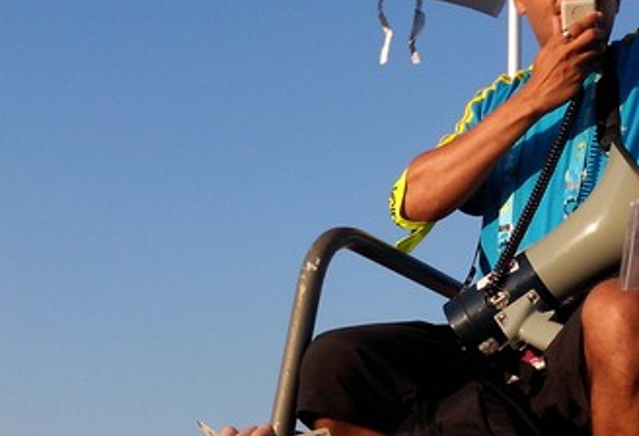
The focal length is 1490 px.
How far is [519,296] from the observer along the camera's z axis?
3.20m

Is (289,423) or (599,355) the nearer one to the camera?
(599,355)

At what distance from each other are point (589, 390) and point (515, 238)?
51cm

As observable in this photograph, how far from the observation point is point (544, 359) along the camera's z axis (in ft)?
10.2

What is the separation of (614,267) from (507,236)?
21.3 inches

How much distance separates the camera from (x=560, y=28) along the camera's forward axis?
11.9ft

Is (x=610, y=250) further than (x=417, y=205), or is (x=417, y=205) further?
(x=417, y=205)

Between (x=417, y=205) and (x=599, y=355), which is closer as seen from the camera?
(x=599, y=355)

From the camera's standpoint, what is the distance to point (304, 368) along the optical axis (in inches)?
136

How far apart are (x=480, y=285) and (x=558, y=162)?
0.42 metres

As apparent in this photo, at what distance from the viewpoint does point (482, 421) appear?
9.91 ft

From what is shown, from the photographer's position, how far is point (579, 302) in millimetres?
3225

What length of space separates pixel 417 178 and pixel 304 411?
0.63 meters

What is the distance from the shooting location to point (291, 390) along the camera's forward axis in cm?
351

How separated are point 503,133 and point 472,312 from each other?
0.41 meters

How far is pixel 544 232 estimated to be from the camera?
3514 millimetres

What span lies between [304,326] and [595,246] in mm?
805

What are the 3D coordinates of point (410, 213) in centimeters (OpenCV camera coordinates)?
(22, -1, 366)

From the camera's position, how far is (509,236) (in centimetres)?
358

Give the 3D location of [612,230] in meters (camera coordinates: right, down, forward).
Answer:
(0.60, 0.03, 3.04)

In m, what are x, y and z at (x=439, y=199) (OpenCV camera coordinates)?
(0.28, -0.04, 3.53)
